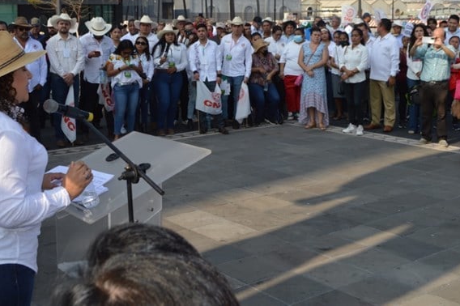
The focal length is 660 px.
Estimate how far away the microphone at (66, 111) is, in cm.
319.5
